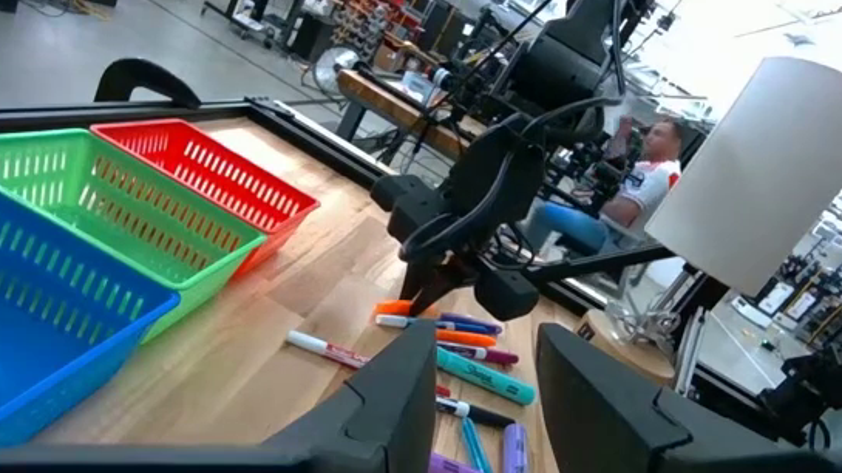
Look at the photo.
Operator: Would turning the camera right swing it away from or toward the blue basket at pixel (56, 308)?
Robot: away from
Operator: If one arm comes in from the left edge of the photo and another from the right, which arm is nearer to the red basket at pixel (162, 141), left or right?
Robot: left
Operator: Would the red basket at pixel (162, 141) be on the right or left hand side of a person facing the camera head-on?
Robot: right
